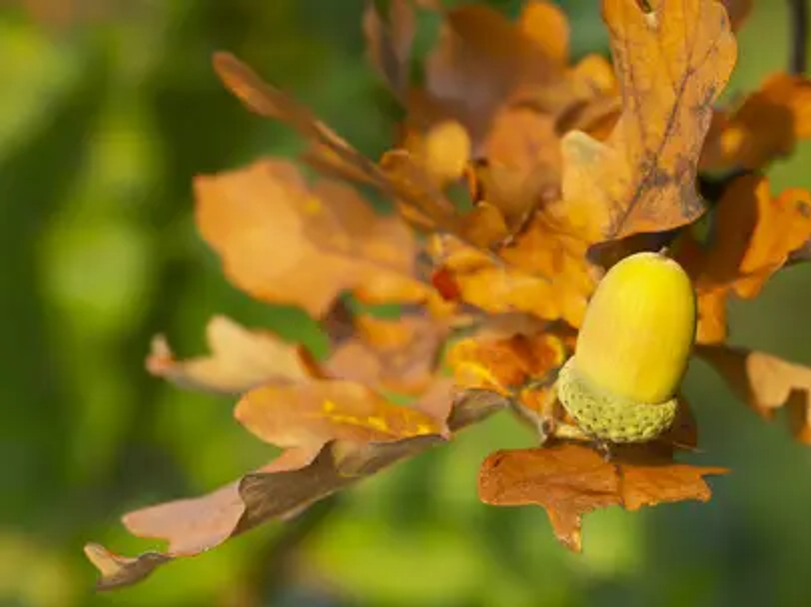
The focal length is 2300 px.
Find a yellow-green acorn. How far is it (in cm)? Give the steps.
Position in the image: (631, 351)
Opposite edges: (603, 441), (661, 255)
Apparent span = sqrt((661 - 603)^2 + (441 - 255)^2) = 195 px
Physical span ≈ 2.8 cm
Distance from the camera = focal length * physical span / apparent span = 2300 * 2.8 / 195 = 33.0 cm
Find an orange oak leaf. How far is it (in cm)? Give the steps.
Position in the image: (281, 483)
Opposite edges: (93, 563), (493, 395)
Apparent span = sqrt((493 - 93)^2 + (563 - 395)^2) = 434 px
Physical span ≈ 6.4 cm
Distance from the camera = focal length * physical span / apparent span = 2300 * 6.4 / 434 = 33.9 cm
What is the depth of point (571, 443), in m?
0.350
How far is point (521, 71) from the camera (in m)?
0.391
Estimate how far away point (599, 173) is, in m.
0.340
